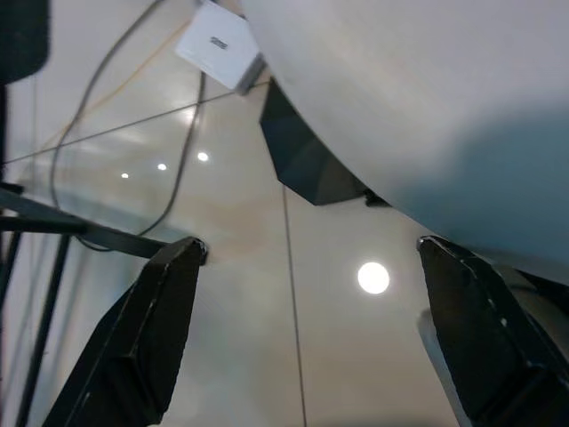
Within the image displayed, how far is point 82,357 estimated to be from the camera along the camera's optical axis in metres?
0.067

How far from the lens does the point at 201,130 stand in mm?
634

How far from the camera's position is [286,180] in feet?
1.774

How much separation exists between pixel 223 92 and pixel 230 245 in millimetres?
260

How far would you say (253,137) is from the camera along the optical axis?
1.939 ft

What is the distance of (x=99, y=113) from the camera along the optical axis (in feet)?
2.417

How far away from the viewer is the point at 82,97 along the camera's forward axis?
0.761 m

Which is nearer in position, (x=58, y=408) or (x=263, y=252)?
(x=58, y=408)

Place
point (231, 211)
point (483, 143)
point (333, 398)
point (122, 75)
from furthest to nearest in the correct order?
1. point (122, 75)
2. point (231, 211)
3. point (333, 398)
4. point (483, 143)

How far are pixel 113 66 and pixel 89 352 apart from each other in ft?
2.641

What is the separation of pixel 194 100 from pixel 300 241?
1.052ft

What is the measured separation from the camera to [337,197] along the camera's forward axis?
516mm

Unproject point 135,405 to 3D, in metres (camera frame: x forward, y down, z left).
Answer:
(0.071, 0.038, 0.030)

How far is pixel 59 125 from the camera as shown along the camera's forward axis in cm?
77.6

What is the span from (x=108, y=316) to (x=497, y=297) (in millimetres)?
79

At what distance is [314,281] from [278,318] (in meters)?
0.078

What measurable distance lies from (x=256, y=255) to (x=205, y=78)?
324mm

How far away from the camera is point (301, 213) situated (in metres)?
0.548

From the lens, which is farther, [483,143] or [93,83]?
[93,83]

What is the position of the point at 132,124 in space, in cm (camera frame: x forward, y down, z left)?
(70.1, -16.3, 30.0)

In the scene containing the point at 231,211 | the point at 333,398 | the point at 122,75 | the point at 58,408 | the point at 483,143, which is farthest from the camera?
the point at 122,75

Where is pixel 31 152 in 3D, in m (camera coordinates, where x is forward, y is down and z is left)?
(0.797, -0.125, 0.561)

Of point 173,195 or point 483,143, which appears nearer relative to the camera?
point 483,143
